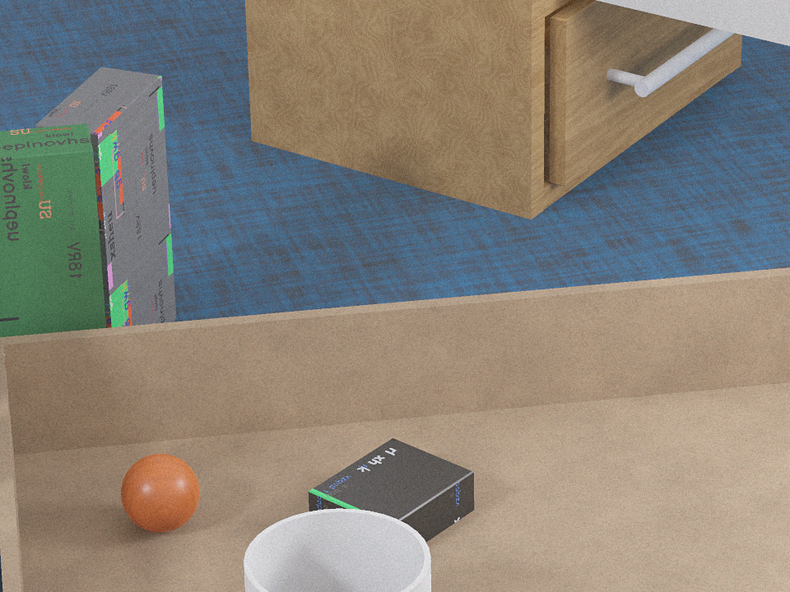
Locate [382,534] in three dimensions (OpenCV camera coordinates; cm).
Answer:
(-0.6, 11.9, 151.1)

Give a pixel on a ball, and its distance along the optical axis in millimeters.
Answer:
[160, 492], 1617 millimeters

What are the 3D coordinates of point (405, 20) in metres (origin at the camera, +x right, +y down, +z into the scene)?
(0.007, -0.179, 1.961)

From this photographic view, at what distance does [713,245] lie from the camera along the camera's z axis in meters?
1.93

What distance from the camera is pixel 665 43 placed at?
6.700 feet

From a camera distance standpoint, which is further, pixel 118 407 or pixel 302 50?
pixel 302 50

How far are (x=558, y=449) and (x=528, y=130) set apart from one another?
0.30 m

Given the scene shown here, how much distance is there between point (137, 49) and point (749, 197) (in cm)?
49.8

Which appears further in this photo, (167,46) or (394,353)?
(167,46)

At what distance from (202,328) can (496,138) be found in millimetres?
337

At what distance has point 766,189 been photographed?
200.2 cm

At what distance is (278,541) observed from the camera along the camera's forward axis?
150.6 cm

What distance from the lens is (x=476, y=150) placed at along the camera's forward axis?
1972mm

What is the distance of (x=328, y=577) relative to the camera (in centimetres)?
153.0

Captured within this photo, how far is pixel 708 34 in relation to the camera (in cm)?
202.5

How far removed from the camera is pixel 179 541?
64.35 inches

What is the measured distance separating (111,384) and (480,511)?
224 mm

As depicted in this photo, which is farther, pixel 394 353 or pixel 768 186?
pixel 768 186
